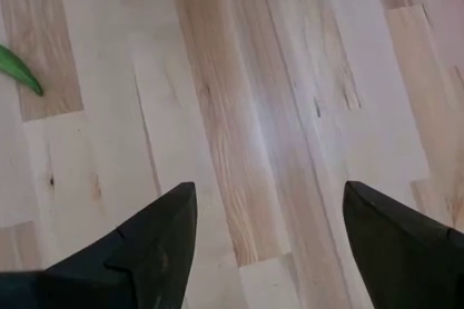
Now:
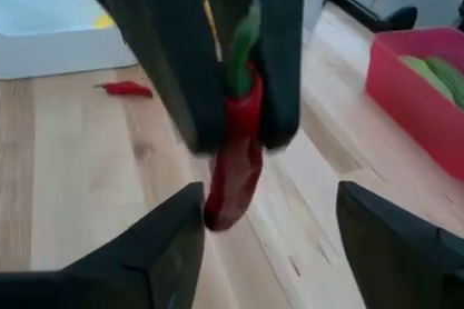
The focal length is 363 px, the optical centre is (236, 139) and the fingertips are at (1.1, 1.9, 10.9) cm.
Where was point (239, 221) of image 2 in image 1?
[273, 56]
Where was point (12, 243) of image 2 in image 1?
[56, 55]
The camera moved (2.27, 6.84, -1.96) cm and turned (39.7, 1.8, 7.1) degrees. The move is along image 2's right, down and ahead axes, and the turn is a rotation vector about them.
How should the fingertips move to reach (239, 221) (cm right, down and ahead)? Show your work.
In image 1: (273, 56)
Lens distortion: small
With the camera's turn undone = (273, 56) rotated by (-39.7, -1.8, -7.1) degrees = (269, 318)
Parallax in y = 318 − 221 = 97 px
Pixels from centre = 318 − 139 = 179 px
Depth = (focal length × move down − pixels from centre × move ahead) ÷ parallax = (363 × 6.84 − 179 × (-1.96)) ÷ 97 = (2482.92 − (-350.84)) ÷ 97 = 2833.76 ÷ 97 = 29.2 cm
Right of the camera = (x − centre x) × depth ÷ focal length = (239 − 236) × 29.2 ÷ 363 = 0.2 cm
Down from the camera = (y − centre y) × depth ÷ focal length = (221 − 139) × 29.2 ÷ 363 = 6.6 cm
Offset = (right, down, depth) − fingertips = (0.2, 6.6, 29.2) − (1.1, 1.9, 10.9) = (-0.9, 4.7, 18.3) cm
Would closing now pinch that exact spot? no
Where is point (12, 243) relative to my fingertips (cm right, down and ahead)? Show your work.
In image 1: (56, 55)
Lens distortion: small
With the camera's turn undone = (56, 55) rotated by (-39.7, -1.8, -7.1) degrees = (27, 351)
Parallax in y = 351 − 243 = 108 px
Pixels from centre = 351 − 139 = 212 px
Depth = (focal length × move down − pixels from centre × move ahead) ÷ parallax = (363 × 6.84 − 212 × (-1.96)) ÷ 108 = (2482.92 − (-415.52)) ÷ 108 = 2898.44 ÷ 108 = 26.8 cm
Right of the camera ≈ -16.7 cm
Down from the camera ≈ 7.9 cm
Offset = (right, down, depth) − fingertips = (-16.7, 7.9, 26.8) − (1.1, 1.9, 10.9) = (-17.8, 6.0, 15.9) cm
Would closing now pinch that exact spot? no
